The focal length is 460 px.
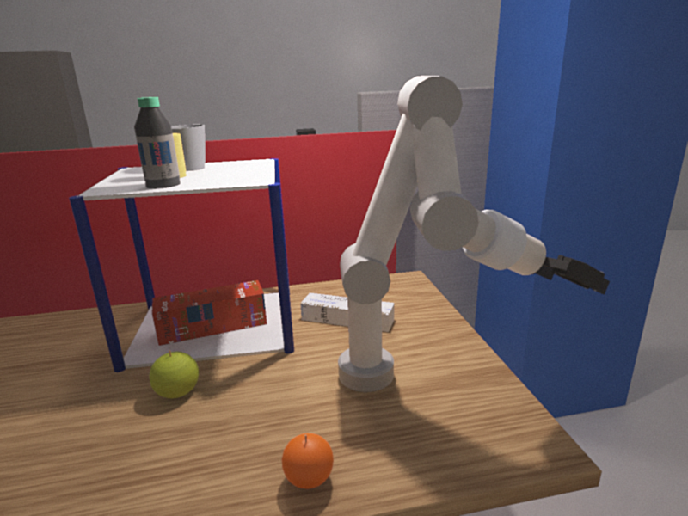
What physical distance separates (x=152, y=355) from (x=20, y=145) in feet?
5.15

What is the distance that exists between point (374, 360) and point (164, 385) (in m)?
0.33

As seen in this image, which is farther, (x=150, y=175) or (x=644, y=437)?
(x=644, y=437)

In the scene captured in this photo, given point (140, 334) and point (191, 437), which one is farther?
point (140, 334)

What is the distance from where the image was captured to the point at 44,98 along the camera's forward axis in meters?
1.85

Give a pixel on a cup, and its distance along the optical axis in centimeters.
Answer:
(192, 145), 84.8 centimeters

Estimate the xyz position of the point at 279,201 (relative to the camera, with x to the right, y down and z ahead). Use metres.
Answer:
(-0.103, -0.091, 0.744)

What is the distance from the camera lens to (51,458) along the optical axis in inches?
24.80

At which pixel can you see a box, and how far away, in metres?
[208,312], 0.886 metres

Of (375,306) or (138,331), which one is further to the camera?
(138,331)

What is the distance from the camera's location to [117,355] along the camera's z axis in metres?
0.80

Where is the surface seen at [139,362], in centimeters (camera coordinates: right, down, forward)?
(-36.5, 18.7, 82.7)

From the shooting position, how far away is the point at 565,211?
1321 millimetres

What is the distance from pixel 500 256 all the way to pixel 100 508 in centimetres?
58.7

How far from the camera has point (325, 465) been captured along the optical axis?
0.55m

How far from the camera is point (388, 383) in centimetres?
74.5

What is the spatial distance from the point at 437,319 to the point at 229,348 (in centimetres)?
41.5

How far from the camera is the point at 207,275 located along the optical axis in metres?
1.33

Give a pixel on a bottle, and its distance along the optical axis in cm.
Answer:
(156,146), 71.3 cm

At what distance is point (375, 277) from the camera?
2.193ft
